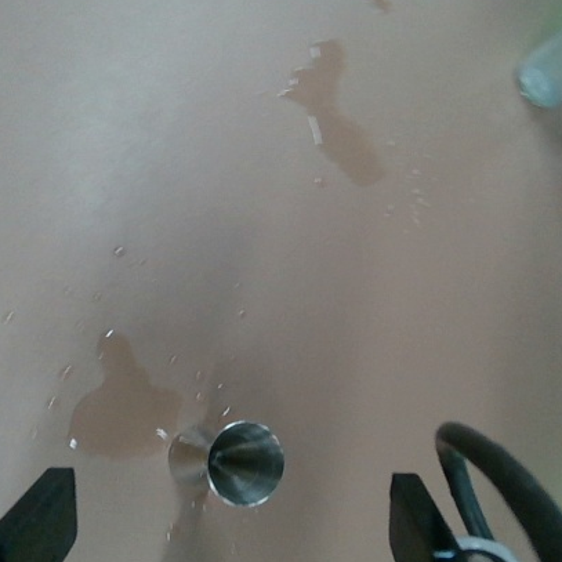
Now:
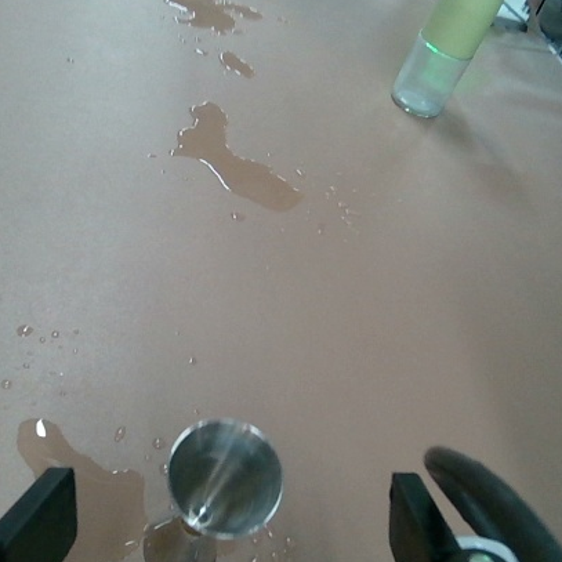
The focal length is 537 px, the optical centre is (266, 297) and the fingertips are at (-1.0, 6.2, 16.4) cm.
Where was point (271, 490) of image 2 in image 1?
[273, 480]
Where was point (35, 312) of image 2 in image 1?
[130, 237]
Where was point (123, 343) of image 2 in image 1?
[192, 280]
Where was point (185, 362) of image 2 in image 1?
[237, 312]
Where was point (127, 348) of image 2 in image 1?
[195, 286]
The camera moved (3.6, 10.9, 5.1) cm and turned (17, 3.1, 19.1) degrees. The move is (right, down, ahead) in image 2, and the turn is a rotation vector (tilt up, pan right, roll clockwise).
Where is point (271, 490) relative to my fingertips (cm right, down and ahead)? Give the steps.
Match in image 1: (273, 480)
Lens distortion: small
With the camera's turn undone = (273, 480) rotated by (-17, -3.1, -19.1) degrees = (341, 670)
Parallax in y = 670 - 490 = 180 px
Pixels from centre = 670 - 297 = 373 px
Depth = (focal length * move down - pixels from centre * move ahead) / parallax = (537 * 10.9 - 373 * 5.1) / 180 = (5853.3 - 1902.3) / 180 = 3951 / 180 = 21.9 cm
Right of the camera = (x - centre x) * depth / focal length = (271 - 266) * 21.9 / 537 = 0.2 cm
Down from the camera = (y - centre y) * depth / focal length = (490 - 297) * 21.9 / 537 = 7.9 cm
Offset = (right, down, depth) - fingertips = (0.2, 7.9, 21.9) - (-1.0, 6.2, 16.4) = (1.2, 1.7, 5.5) cm
Between the fingers? no
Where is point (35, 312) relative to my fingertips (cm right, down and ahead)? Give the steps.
Match in image 1: (130, 237)
Lens distortion: small
With the camera's turn undone = (130, 237) rotated by (-17, -3.1, -19.1) degrees = (110, 450)
Parallax in y = 450 - 312 = 138 px
Pixels from centre = 450 - 297 = 153 px
Depth = (focal length * move down - pixels from centre * move ahead) / parallax = (537 * 10.9 - 153 * 5.1) / 138 = (5853.3 - 780.3) / 138 = 5073 / 138 = 36.8 cm
Right of the camera = (x - centre x) * depth / focal length = (35 - 266) * 36.8 / 537 = -15.8 cm
Down from the camera = (y - centre y) * depth / focal length = (312 - 297) * 36.8 / 537 = 1.0 cm
Offset = (right, down, depth) - fingertips = (-15.8, 1.0, 36.8) - (-1.0, 6.2, 16.4) = (-14.8, -5.2, 20.4) cm
Between the fingers? no
